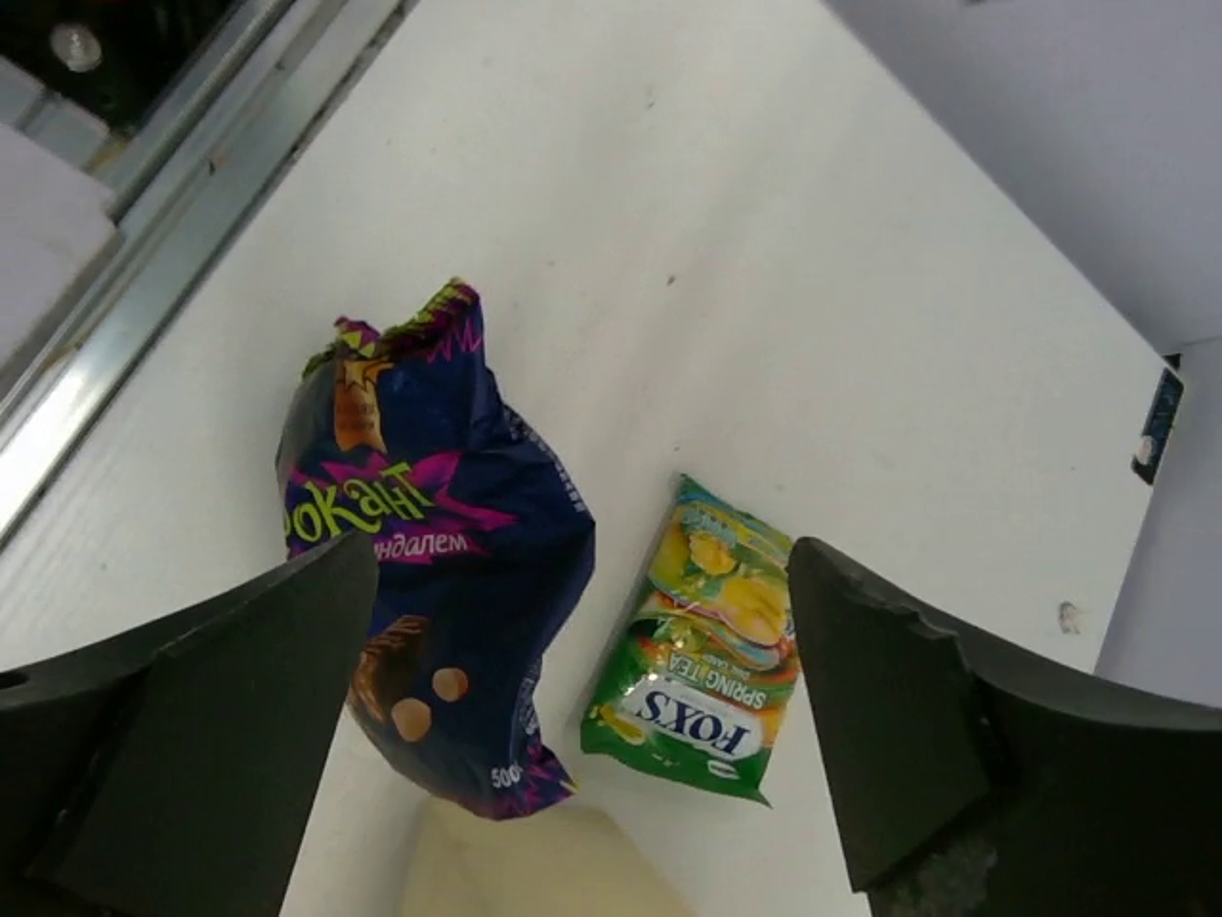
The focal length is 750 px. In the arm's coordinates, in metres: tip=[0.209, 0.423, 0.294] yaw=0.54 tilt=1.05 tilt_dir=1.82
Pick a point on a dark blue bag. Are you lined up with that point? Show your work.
Dark blue bag: pixel (405, 449)
Going straight down, the gripper lands at: (406, 543)
Error right in the picture ≈ -0.009 m
Error up in the picture ≈ 0.034 m
Picture right, in the arm's axes = (cos(yaw), sin(yaw)) = (cos(0.54), sin(0.54)) = (0.858, 0.514)
Picture up, in the arm's axes = (-sin(yaw), cos(yaw)) = (-0.514, 0.858)
Move = error right · picture right + error up · picture up = -0.009 · (0.858, 0.514) + 0.034 · (-0.514, 0.858) = (-0.025, 0.025) m
Goal = tip + move = (0.209, 0.423) + (-0.025, 0.025) = (0.184, 0.448) m
Length of the move = √((-0.025)² + 0.025²) = 0.035 m
Lined up (within 0.02 m)? 0.035 ≥ 0.02, so no
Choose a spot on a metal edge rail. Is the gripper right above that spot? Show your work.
Metal edge rail: pixel (231, 161)
Going straight down, the gripper lands at: (406, 543)
Error right in the picture ≈ -0.075 m
Error up in the picture ≈ 0.191 m
Picture right, in the arm's axes = (cos(yaw), sin(yaw)) = (cos(0.54), sin(0.54)) = (0.858, 0.514)
Picture up, in the arm's axes = (-sin(yaw), cos(yaw)) = (-0.514, 0.858)
Move = error right · picture right + error up · picture up = -0.075 · (0.858, 0.514) + 0.191 · (-0.514, 0.858) = (-0.163, 0.125) m
Goal = tip + move = (0.209, 0.423) + (-0.163, 0.125) = (0.046, 0.548) m
Length of the move = √((-0.163)² + 0.125²) = 0.205 m
Lined up (within 0.02 m)? 0.205 ≥ 0.02, so no
